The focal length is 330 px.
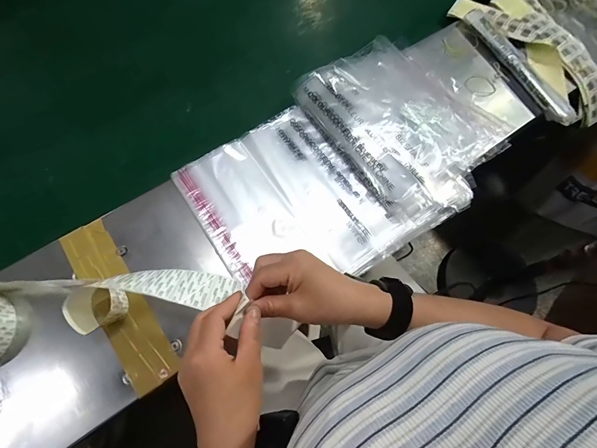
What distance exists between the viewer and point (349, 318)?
301 mm

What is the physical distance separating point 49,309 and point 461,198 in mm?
591

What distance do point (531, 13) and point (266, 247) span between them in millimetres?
679

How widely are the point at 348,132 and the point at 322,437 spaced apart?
0.406 m

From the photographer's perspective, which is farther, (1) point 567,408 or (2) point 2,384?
(2) point 2,384

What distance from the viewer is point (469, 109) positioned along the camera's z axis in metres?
0.523

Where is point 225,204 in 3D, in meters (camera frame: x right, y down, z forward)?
(-0.104, -0.027, 0.468)

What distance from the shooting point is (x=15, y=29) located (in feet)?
2.247

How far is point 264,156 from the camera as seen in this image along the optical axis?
0.502m

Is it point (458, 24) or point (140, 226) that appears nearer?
point (140, 226)

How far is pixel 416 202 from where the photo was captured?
471mm

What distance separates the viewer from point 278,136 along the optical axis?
515 mm

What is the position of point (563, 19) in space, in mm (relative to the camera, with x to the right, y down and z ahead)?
(526, -405, 653)

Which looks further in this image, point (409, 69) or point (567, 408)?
point (409, 69)

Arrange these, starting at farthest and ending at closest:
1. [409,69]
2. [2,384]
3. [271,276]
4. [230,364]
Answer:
[409,69] → [2,384] → [271,276] → [230,364]

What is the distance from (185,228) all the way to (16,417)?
28.5 cm

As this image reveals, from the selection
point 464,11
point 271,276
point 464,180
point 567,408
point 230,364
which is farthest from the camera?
point 464,11

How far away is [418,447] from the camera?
0.167 m

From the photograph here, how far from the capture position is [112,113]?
0.540 m

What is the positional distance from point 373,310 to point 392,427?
0.423 ft

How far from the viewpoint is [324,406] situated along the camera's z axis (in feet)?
0.677

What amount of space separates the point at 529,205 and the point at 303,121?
4.112 feet

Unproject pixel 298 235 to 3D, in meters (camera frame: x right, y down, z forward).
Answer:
(-0.001, 0.016, 0.459)
